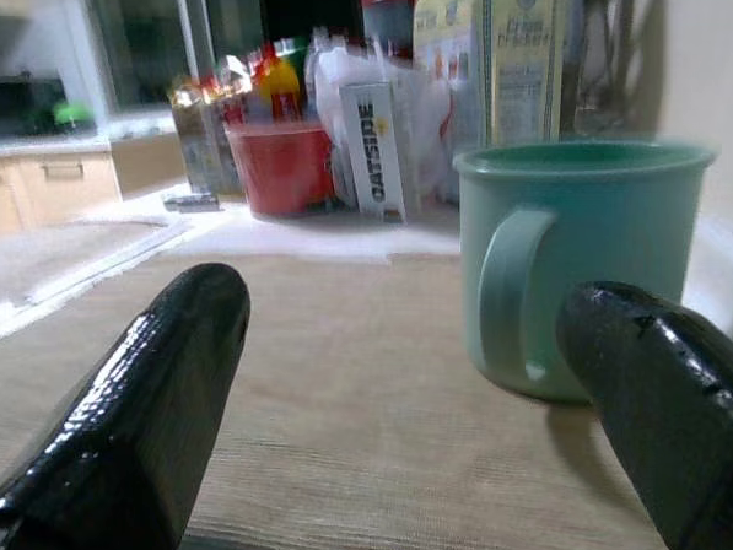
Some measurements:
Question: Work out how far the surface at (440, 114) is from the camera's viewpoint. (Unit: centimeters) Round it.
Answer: 40

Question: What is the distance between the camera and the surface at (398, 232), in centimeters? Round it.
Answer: 39

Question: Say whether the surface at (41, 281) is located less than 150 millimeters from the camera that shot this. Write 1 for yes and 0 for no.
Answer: 0

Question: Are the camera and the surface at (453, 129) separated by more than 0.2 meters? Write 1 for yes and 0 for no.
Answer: 1

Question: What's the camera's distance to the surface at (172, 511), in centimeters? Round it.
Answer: 7

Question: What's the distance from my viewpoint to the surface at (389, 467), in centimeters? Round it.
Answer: 14

